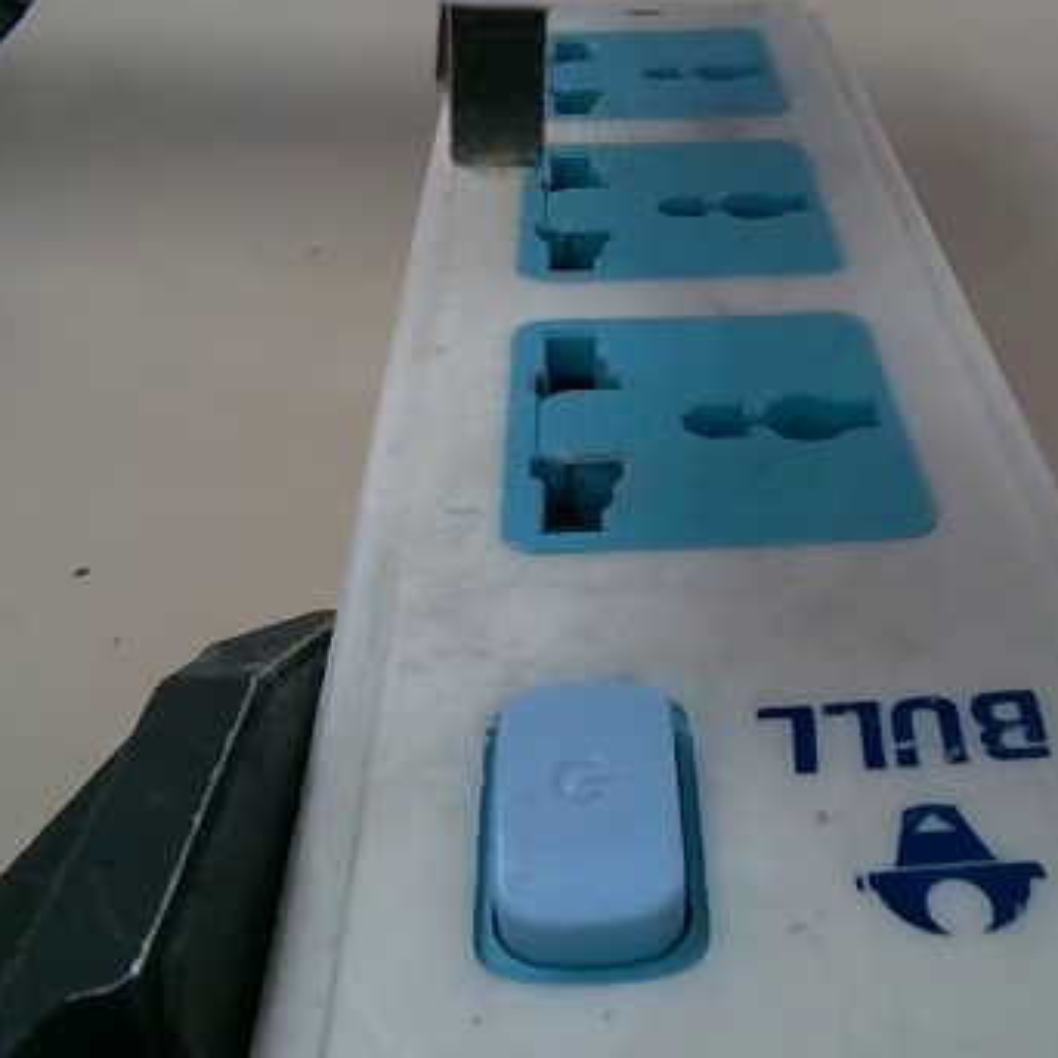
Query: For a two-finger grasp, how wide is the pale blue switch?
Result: 1.1 centimetres
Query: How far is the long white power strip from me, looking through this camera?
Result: About 7.4 centimetres.
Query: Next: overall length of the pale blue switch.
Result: Approximately 1.6 centimetres.
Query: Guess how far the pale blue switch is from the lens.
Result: The depth is 6.5 centimetres.
